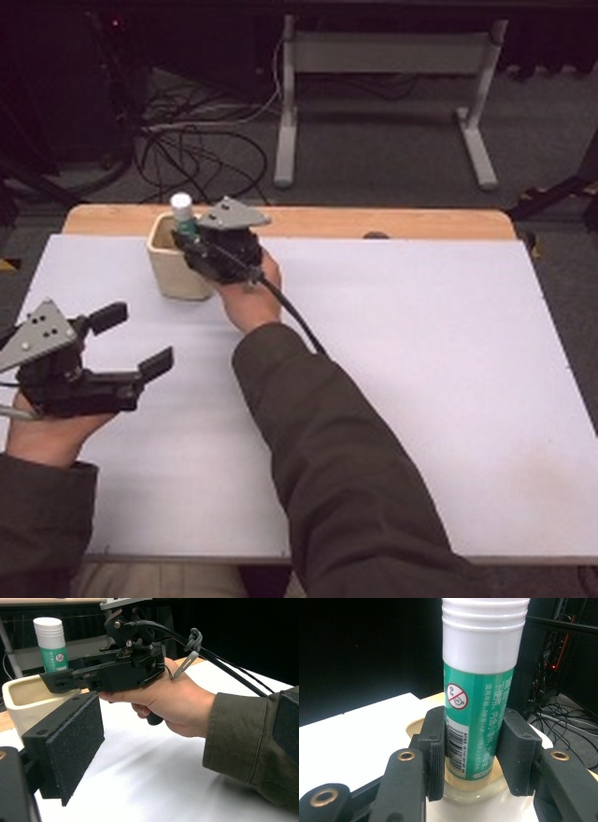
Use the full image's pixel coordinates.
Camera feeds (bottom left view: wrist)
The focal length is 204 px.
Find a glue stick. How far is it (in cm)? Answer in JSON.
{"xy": [49, 642], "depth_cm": 21.7}
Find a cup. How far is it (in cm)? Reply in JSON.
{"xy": [27, 698], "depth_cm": 28.5}
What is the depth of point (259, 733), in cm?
20.8
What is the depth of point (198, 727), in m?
0.25
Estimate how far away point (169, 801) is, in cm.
26.1
